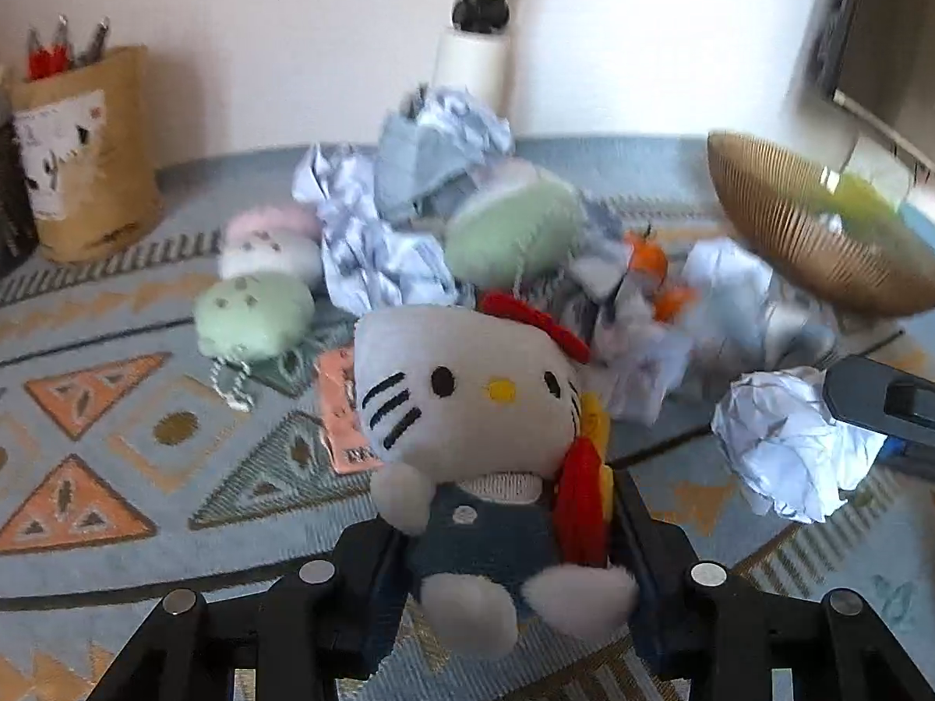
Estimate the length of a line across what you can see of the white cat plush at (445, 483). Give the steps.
True span ≈ 3.9 cm
Endpoints: (373, 499), (564, 459)
Span in the image = √((564 - 373)² + (499 - 459)²) = 195 px
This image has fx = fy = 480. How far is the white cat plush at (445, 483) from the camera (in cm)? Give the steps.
Distance = focal length · true span / span in the image = 480 · 3.9 / 195 = 9.6 cm
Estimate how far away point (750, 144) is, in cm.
41.7
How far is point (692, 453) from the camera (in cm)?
18.2
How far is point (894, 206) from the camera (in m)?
0.519
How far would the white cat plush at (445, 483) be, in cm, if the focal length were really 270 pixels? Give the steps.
Distance = focal length · true span / span in the image = 270 · 3.9 / 195 = 5.4 cm
